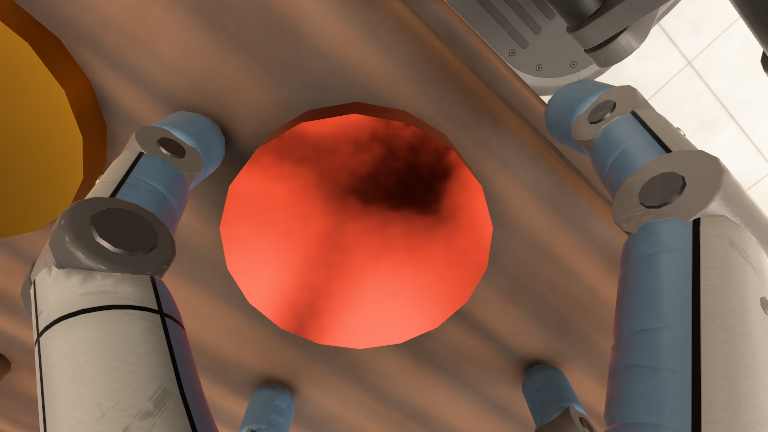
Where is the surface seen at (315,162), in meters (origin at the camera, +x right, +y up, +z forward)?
(-0.016, 0.012, 0.099)

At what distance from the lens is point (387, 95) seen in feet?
0.343

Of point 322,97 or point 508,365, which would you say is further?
point 508,365

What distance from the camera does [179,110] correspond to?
0.345 feet

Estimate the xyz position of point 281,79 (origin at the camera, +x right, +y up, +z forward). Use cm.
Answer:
(-2.5, 3.3, 10.2)

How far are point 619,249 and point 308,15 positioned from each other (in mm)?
108

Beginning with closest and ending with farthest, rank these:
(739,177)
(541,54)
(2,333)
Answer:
(2,333) < (541,54) < (739,177)

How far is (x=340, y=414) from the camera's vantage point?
0.158 meters

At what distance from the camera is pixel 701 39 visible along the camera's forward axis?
2.552 feet

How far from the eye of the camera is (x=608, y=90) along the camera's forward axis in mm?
85

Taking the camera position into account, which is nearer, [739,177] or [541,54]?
[541,54]

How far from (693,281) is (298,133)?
0.252 feet

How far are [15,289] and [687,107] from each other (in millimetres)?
1025

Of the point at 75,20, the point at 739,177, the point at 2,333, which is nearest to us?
the point at 75,20

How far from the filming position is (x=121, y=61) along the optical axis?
100mm

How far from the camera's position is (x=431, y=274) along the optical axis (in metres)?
0.115

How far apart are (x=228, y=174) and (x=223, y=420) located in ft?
0.326

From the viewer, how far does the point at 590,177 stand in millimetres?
170

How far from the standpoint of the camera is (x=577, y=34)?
0.378 m

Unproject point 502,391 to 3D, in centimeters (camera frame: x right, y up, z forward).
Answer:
(4.3, -6.3, 15.4)

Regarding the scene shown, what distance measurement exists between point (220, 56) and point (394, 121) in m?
0.044

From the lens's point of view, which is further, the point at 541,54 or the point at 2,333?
the point at 541,54

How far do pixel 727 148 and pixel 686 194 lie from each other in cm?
106.6
